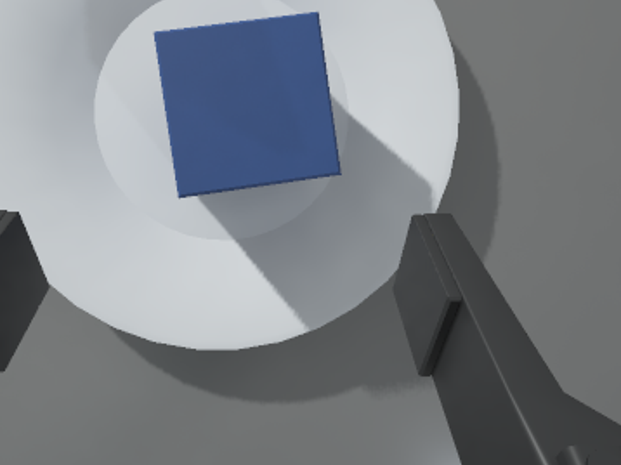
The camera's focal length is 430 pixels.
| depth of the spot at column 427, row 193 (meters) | 0.169 |
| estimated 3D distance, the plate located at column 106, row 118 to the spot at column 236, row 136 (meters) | 0.071 |
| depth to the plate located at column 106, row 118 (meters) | 0.158 |
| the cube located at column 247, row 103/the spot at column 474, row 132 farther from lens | spot at column 474, row 132 |
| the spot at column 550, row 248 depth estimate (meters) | 0.199 |
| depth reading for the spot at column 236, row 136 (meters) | 0.121 |
